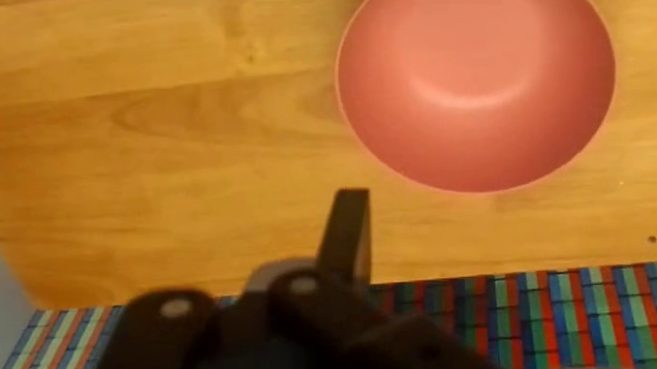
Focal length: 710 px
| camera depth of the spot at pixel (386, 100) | 49.2 centimeters |
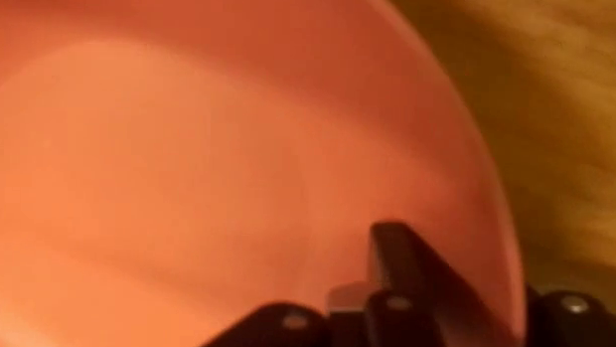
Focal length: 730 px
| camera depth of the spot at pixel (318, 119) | 17.6 centimeters |
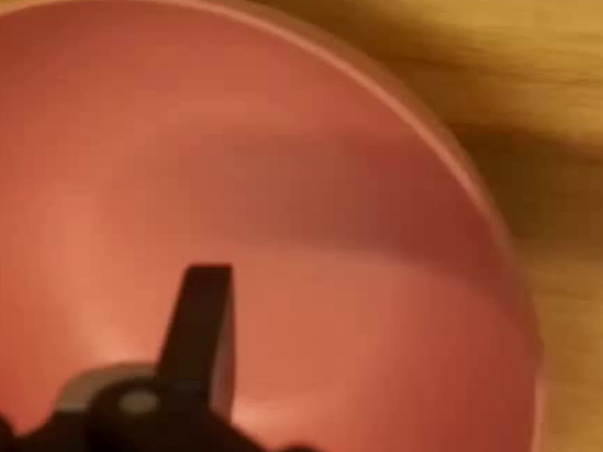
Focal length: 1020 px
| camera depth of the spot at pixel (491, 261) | 24.6 centimeters |
